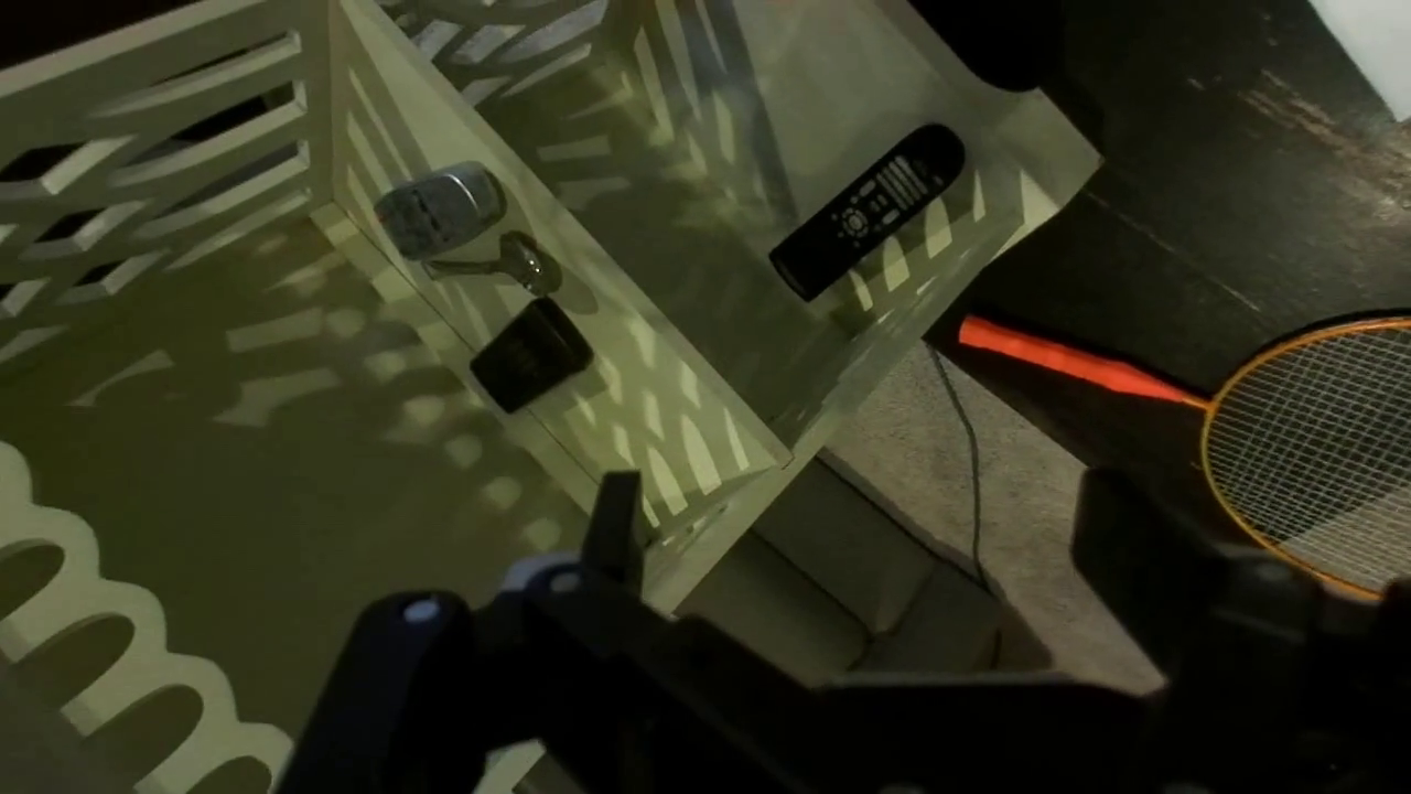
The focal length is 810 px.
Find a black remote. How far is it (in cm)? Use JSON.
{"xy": [871, 210], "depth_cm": 67.5}
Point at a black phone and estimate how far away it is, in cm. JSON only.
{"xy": [531, 353], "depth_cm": 52.8}
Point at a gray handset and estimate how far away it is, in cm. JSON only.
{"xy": [441, 210], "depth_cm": 47.6}
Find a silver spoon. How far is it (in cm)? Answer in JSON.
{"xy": [526, 263], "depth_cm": 48.1}
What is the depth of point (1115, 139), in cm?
63.7
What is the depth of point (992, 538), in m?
1.645
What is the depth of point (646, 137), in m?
0.806
